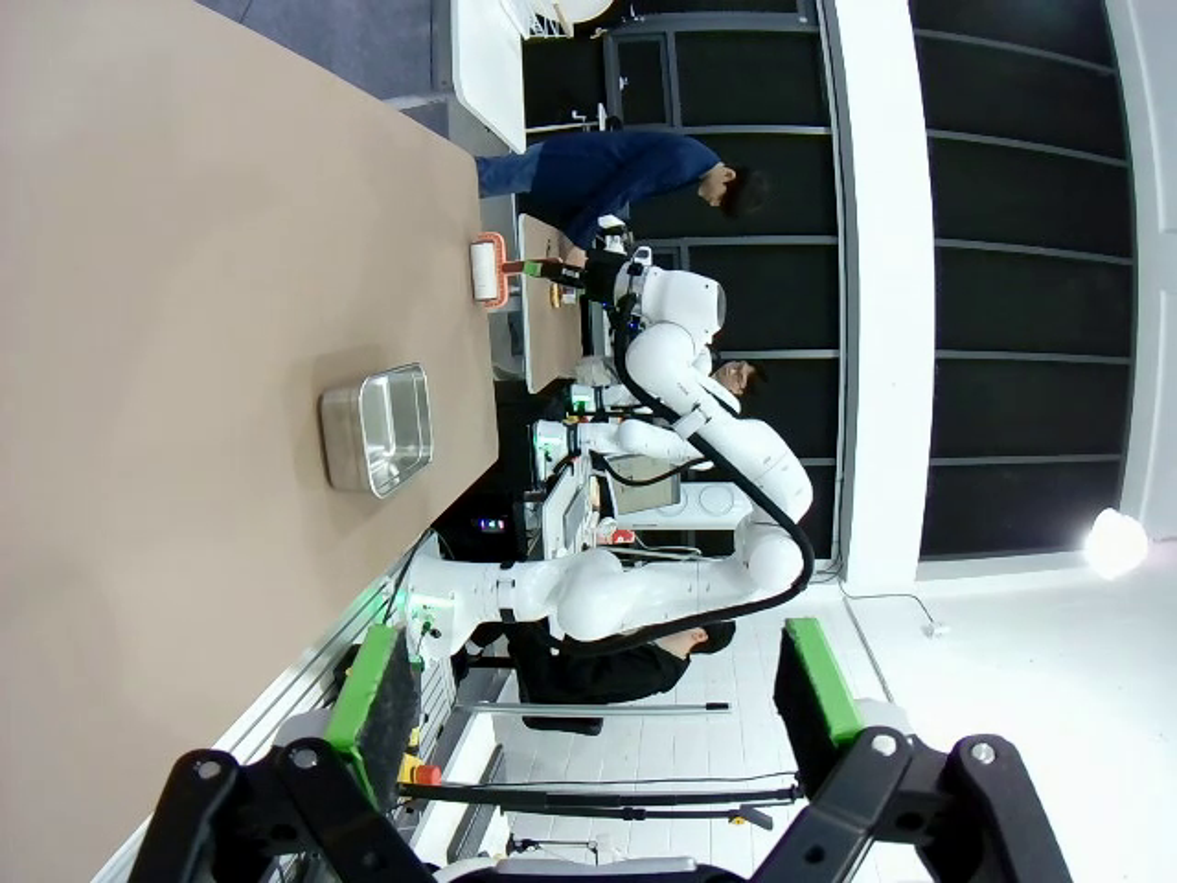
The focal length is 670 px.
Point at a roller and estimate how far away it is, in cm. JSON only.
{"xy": [488, 249], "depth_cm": 114.7}
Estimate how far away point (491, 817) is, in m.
1.452
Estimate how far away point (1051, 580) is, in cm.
387.3
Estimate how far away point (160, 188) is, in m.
0.396
